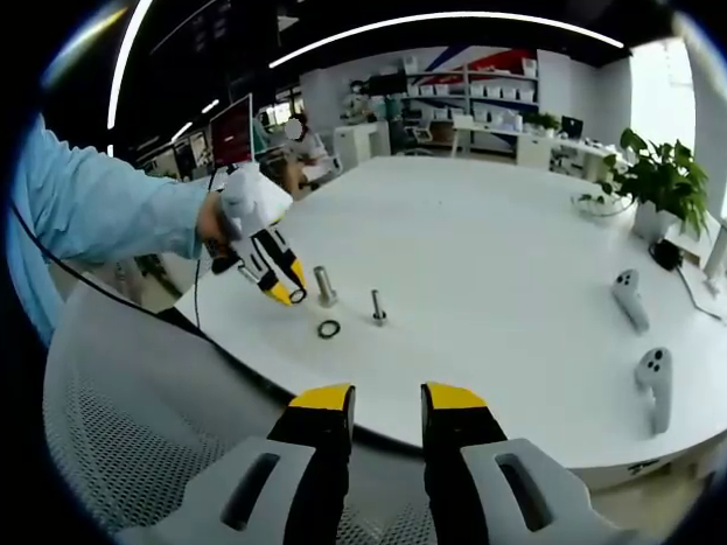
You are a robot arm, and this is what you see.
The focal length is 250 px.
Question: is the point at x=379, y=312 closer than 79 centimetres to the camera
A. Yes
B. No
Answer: A. Yes

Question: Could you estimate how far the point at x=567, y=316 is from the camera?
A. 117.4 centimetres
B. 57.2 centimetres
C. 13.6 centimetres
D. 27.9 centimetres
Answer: D. 27.9 centimetres

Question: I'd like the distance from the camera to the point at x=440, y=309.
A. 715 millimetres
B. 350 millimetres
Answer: B. 350 millimetres

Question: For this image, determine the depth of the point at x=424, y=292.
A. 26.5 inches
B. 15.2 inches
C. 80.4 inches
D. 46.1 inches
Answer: B. 15.2 inches

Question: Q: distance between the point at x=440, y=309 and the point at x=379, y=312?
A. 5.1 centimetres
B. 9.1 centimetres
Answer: B. 9.1 centimetres

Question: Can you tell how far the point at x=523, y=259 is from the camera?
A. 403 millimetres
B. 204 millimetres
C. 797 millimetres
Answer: A. 403 millimetres

